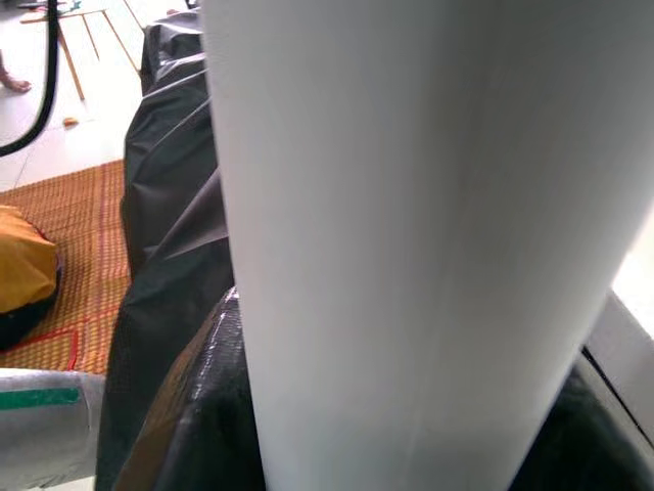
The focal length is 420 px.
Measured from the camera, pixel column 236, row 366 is 6.2 centimetres away.
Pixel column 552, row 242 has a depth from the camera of 4.8 centimetres.
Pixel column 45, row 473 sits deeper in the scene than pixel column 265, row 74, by 27.1 centimetres.
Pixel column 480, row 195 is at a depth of 4.5 centimetres.
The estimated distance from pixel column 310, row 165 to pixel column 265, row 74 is 1.1 centimetres.
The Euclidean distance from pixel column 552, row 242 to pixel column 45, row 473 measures 40.4 centimetres.
